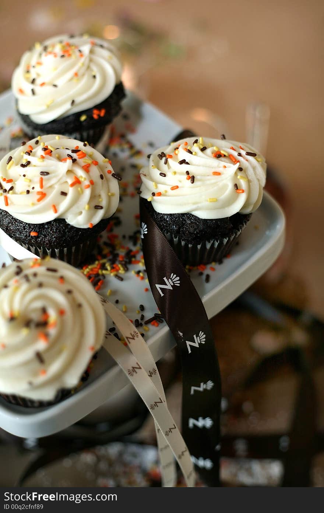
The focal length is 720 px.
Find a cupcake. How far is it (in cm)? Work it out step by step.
Location: (203, 194)
Endpoints: (177, 254), (227, 141)
Apparent size = √((227 - 177)² + (254 - 141)²) = 124 px
Real size ≈ 7.1 cm
Depth = focal length · real size / apparent size = 720 · 7.1 / 124 = 41.2 cm
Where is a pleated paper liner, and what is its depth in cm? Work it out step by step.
Location: (64, 252)
Endpoints: (14, 239), (91, 251)
Apparent size = √((91 - 14)² + (251 - 239)²) = 78 px
Real size ≈ 4.6 cm
Depth = focal length · real size / apparent size = 720 · 4.6 / 78 = 42.5 cm
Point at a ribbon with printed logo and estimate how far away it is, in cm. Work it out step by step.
Location: (189, 348)
Endpoints: (145, 200), (217, 485)
Apparent size = √((217 - 145)² + (485 - 200)²) = 294 px
Real size ≈ 16.8 cm
Depth = focal length · real size / apparent size = 720 · 16.8 / 294 = 41.1 cm
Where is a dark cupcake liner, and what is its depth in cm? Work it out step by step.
Location: (74, 134)
Endpoints: (23, 130), (107, 138)
Apparent size = √((107 - 23)² + (138 - 130)²) = 84 px
Real size ≈ 5.6 cm
Depth = focal length · real size / apparent size = 720 · 5.6 / 84 = 48.0 cm
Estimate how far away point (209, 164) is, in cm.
41.5
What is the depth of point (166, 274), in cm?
41.0
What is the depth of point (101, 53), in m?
0.478
